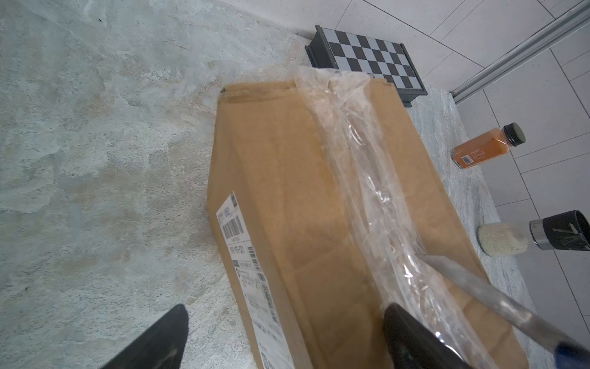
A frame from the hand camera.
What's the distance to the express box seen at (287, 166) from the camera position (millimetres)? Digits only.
96
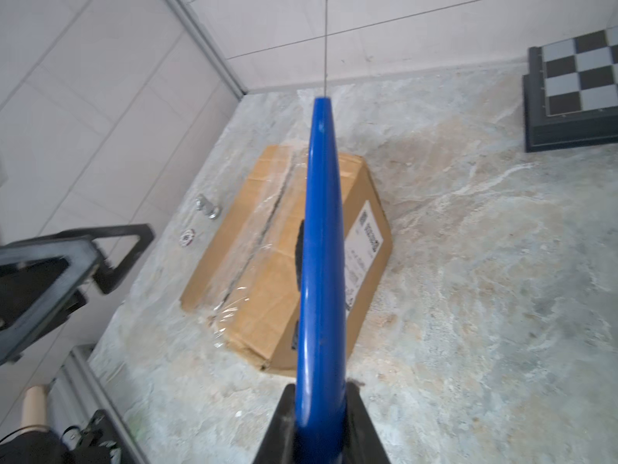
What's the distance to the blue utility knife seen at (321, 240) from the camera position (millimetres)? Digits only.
76
